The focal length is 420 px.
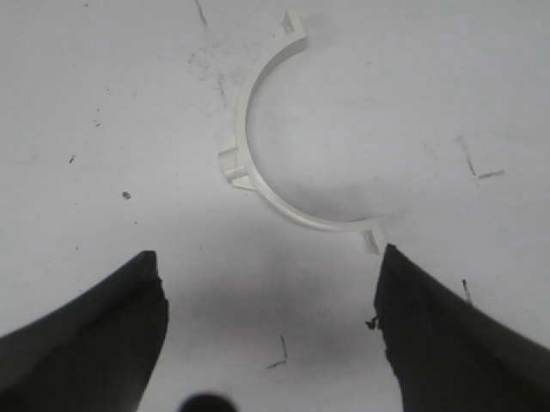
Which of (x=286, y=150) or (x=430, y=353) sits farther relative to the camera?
(x=286, y=150)

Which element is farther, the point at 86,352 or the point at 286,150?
the point at 286,150

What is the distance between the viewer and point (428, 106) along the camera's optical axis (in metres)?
0.26

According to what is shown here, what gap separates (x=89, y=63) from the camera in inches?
10.03

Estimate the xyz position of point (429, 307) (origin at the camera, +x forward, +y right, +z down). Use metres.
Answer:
(0.090, 0.033, 0.026)

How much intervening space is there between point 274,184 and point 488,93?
0.14m

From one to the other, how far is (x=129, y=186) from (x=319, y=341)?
0.14 m

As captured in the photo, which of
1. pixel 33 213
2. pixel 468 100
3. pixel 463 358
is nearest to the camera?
pixel 463 358

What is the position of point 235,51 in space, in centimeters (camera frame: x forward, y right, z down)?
(26.1, -2.5, -8.3)

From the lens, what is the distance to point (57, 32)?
0.26 meters

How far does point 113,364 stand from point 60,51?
226 mm

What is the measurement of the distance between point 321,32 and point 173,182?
131 mm

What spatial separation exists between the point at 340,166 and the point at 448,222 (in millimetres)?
72

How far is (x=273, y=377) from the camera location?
0.24 metres

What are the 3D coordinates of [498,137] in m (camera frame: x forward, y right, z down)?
(0.260, 0.136, -0.030)

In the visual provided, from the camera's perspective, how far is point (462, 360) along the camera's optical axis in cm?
7.6

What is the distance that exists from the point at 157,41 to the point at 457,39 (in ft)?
0.61

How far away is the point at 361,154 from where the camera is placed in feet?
0.84

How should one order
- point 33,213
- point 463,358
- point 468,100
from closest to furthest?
point 463,358
point 33,213
point 468,100

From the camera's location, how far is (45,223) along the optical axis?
241mm

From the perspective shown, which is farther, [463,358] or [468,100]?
[468,100]

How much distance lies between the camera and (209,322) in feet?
0.78

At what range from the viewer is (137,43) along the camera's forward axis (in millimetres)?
258
